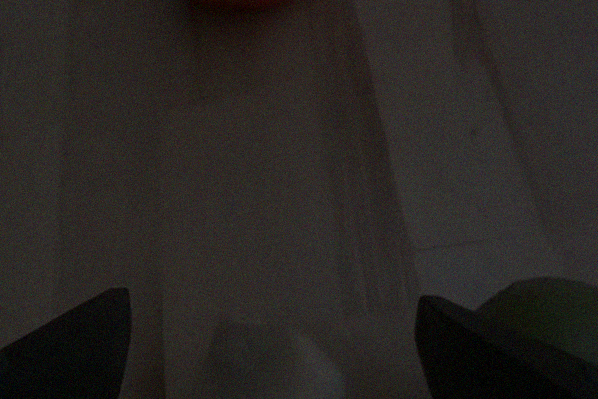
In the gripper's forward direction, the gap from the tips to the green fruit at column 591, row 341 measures 7 mm.
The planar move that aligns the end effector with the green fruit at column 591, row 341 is 77 mm right and 12 mm down.
